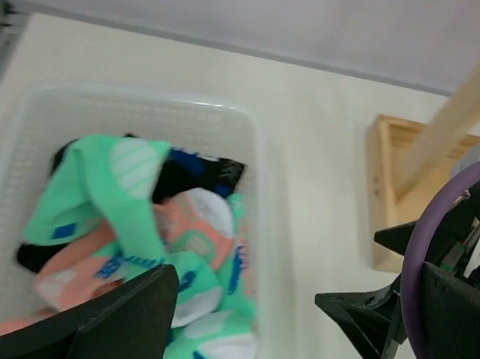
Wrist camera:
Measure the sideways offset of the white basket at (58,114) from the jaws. 26.2cm left.
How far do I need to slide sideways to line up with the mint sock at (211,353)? 6.8cm left.
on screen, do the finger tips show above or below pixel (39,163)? Below.
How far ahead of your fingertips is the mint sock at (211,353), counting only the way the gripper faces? 5.4cm.
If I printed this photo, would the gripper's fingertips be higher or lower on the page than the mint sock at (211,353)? Higher.
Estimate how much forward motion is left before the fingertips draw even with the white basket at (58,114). 29.8cm.
